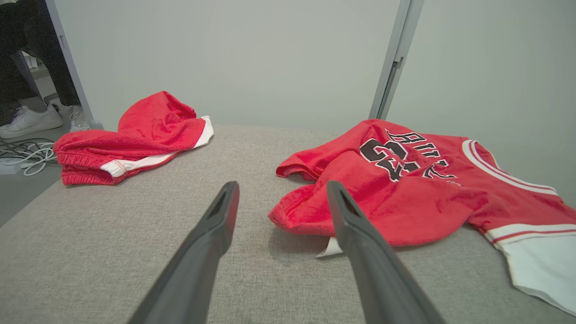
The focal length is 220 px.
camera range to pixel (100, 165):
269 mm
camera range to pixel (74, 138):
274 mm
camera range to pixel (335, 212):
92 mm
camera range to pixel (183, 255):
67 mm
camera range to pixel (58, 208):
237 mm
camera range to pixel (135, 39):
615 mm
